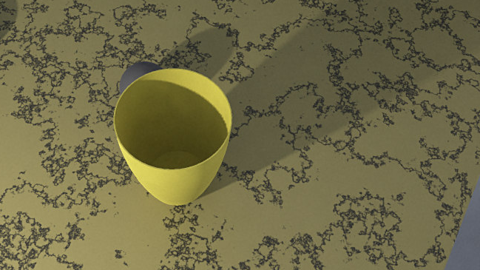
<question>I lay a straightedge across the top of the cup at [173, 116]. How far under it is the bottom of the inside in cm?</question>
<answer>11.7</answer>
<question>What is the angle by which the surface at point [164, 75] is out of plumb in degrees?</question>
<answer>1</answer>
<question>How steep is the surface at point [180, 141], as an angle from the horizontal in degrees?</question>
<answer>75</answer>
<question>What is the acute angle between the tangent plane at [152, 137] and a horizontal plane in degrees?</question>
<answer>77</answer>
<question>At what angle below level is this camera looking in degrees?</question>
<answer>61</answer>
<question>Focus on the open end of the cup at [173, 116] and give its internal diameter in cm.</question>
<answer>9.3</answer>
